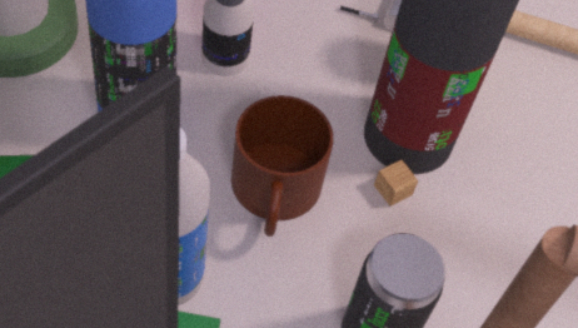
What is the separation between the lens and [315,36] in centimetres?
95.8

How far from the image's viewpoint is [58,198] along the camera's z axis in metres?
0.341

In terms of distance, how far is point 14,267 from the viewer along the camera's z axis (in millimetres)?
350

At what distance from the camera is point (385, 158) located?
867mm

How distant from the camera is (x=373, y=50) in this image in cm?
95.6

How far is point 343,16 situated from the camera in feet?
3.210

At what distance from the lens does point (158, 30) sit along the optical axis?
732 millimetres

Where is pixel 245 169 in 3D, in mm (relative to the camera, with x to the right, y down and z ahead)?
(-38, 5, 785)

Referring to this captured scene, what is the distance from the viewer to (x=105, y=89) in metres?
0.794

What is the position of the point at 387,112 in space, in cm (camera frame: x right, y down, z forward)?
(8.8, -4.7, 82.3)

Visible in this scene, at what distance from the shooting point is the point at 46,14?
892mm

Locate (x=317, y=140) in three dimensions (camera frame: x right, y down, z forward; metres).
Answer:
(0.026, -0.021, 0.836)
